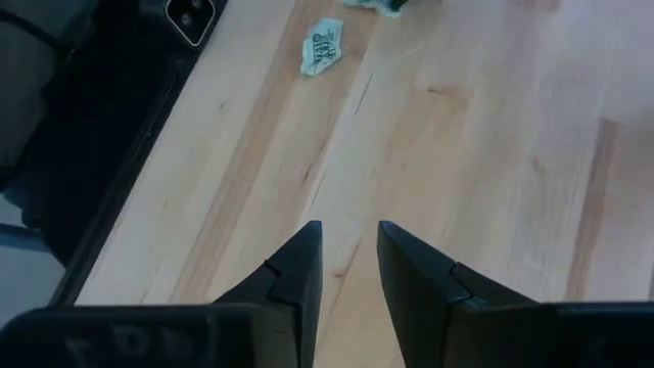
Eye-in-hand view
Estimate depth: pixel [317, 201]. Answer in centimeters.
Approximately 24.3 centimeters

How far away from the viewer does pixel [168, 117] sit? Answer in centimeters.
Approximately 28.1 centimeters

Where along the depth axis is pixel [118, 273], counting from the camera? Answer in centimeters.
Approximately 25.1 centimeters

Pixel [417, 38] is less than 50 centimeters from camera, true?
Yes

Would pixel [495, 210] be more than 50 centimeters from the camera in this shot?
No

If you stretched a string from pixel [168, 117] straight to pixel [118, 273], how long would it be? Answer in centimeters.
Approximately 13.0 centimeters

